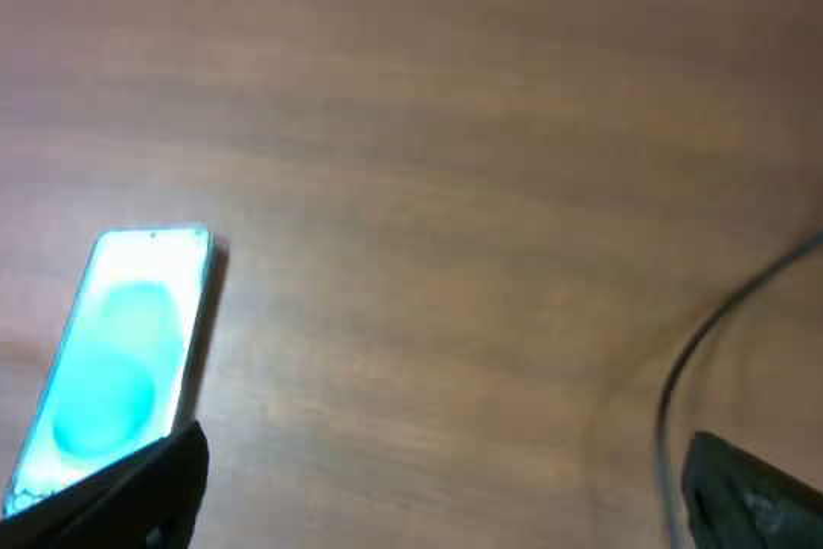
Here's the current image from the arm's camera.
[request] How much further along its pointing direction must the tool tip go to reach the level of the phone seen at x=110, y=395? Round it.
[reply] 11 cm.
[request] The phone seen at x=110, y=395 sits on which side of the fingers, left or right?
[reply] Left.
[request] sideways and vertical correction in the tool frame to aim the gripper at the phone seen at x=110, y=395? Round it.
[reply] 16 cm to the left, then 8 cm down.
